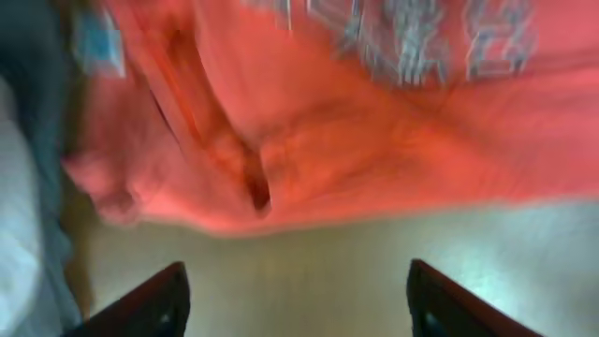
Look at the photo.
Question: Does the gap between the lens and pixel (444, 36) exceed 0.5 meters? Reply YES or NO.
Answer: NO

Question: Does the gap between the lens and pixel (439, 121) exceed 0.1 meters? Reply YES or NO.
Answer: YES

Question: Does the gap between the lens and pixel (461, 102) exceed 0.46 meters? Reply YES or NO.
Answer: NO

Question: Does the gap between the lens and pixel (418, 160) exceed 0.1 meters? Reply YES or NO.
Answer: YES

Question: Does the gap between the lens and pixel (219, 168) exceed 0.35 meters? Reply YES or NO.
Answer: NO

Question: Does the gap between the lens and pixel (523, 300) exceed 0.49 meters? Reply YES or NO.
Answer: NO

